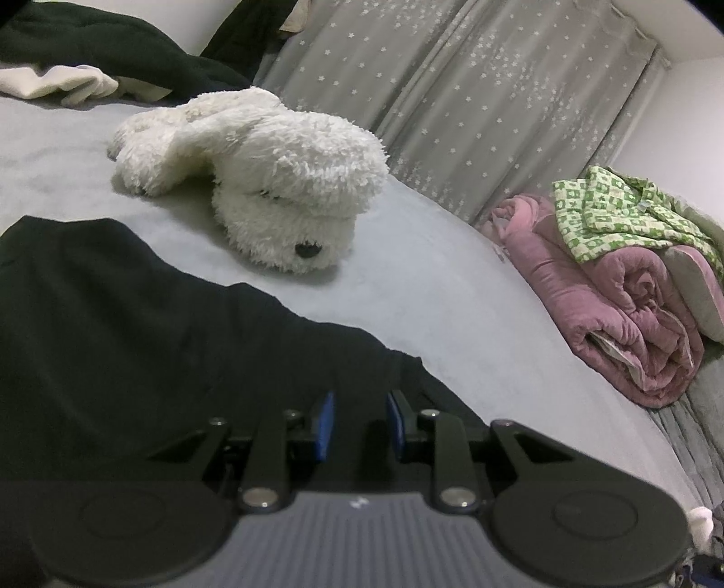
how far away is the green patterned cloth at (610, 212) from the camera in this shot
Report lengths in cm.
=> I'd estimate 67.9 cm.
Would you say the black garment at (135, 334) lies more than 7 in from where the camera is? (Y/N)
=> N.
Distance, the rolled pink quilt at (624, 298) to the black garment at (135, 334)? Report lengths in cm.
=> Somewhere around 80.2 cm.
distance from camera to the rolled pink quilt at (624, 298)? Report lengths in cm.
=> I'd say 56.7 cm.
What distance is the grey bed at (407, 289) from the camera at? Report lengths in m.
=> It's about 0.340 m away.
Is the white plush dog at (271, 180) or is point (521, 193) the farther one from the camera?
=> Probably point (521, 193).
